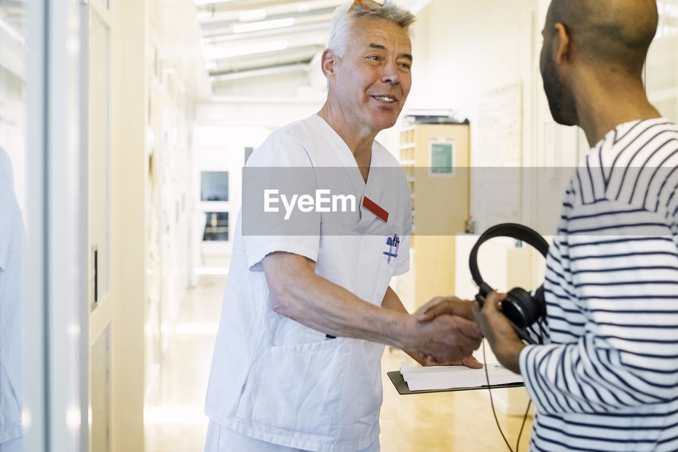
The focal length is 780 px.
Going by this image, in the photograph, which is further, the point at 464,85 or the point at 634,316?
the point at 464,85

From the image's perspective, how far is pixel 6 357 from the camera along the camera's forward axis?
1549 millimetres

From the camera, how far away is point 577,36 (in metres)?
1.18

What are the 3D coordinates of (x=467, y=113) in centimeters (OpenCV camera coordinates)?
(119, -104, 720)

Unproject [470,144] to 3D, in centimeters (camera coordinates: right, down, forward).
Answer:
(119, -74, 704)

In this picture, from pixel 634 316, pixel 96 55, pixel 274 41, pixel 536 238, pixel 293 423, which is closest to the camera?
pixel 634 316

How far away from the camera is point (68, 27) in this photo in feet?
4.75

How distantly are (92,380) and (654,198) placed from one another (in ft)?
9.22

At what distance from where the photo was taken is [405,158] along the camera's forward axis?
7.93 meters

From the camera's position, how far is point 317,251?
1.70 m

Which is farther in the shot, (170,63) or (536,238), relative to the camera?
(170,63)

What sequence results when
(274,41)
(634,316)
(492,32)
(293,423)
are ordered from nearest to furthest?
(634,316), (293,423), (492,32), (274,41)

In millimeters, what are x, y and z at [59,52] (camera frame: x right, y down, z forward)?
(-515, -319, 1467)

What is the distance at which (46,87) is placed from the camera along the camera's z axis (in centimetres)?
149

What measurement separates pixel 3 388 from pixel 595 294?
44.7 inches

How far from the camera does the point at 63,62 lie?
1.46 meters

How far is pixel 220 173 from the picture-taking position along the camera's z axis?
15.9 metres

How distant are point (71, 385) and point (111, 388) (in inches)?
94.6

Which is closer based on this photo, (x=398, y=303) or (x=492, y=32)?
(x=398, y=303)

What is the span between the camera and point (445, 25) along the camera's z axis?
26.4ft

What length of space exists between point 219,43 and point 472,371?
9.08 metres

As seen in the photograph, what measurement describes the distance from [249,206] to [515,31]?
4.39m

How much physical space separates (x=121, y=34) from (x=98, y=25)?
0.51m
